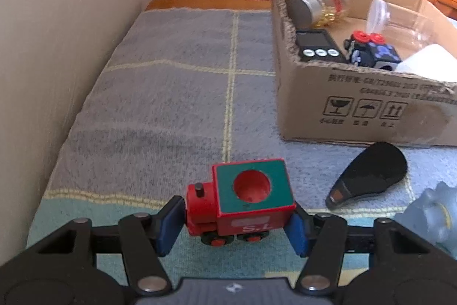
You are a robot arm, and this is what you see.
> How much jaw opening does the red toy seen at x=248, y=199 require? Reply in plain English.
In reality, the red toy seen at x=248, y=199 is 1.9 in wide.
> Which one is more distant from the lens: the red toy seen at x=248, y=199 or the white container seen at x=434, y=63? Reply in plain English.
Comparing the red toy seen at x=248, y=199 with the white container seen at x=434, y=63, the object at greater depth is the white container.
